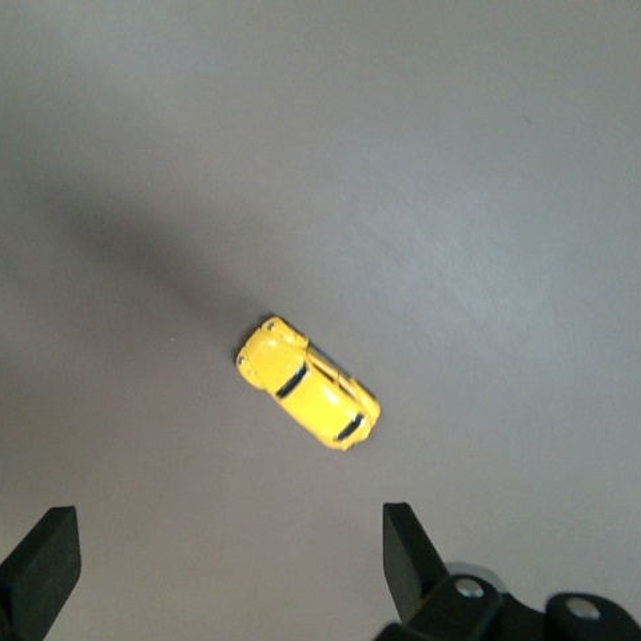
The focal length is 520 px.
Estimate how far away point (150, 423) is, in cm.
37.8
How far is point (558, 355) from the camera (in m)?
0.346
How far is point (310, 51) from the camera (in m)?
0.320
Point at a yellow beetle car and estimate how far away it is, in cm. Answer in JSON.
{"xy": [279, 361], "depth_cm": 31.9}
